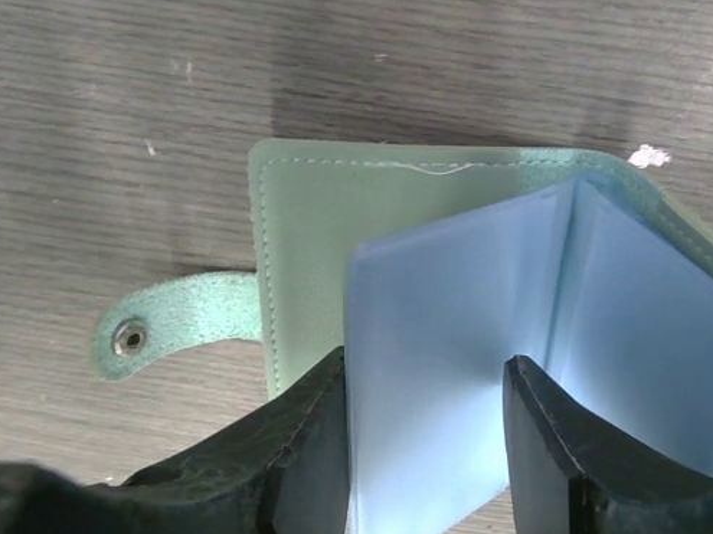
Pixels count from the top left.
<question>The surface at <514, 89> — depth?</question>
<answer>134 mm.</answer>
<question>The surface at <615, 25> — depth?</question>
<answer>124 mm.</answer>
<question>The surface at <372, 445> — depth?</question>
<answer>130 mm.</answer>
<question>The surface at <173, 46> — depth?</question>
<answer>146 mm.</answer>
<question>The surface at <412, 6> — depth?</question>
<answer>131 mm.</answer>
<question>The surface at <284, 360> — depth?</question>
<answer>163 mm.</answer>
